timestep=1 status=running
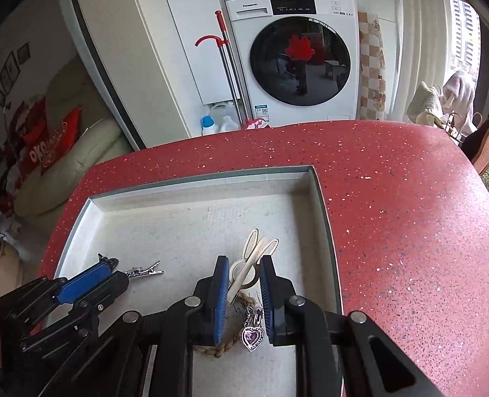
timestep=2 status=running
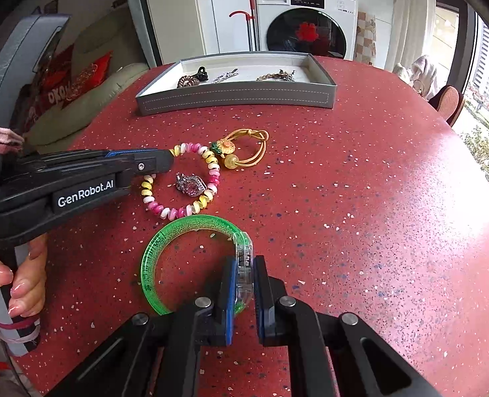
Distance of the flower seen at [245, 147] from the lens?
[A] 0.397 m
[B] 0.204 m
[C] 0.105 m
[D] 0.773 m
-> [B] 0.204 m
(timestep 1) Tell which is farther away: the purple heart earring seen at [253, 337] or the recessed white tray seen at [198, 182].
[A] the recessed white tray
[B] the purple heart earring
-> [A] the recessed white tray
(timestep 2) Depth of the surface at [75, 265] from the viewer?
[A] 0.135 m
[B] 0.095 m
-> [A] 0.135 m
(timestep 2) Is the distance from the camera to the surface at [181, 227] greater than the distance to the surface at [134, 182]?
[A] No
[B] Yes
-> [A] No
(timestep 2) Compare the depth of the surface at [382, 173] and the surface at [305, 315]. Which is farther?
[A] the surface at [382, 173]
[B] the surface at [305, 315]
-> [A] the surface at [382, 173]
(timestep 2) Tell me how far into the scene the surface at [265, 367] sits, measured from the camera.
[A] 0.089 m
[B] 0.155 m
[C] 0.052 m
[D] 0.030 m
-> [A] 0.089 m
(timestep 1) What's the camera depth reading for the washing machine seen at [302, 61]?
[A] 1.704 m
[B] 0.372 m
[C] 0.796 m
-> [C] 0.796 m
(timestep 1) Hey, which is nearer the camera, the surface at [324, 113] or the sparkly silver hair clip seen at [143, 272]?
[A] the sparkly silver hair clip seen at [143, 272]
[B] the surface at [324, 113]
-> [A] the sparkly silver hair clip seen at [143, 272]
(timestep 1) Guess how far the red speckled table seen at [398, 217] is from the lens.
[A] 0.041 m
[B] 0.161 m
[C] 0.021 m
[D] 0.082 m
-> [B] 0.161 m
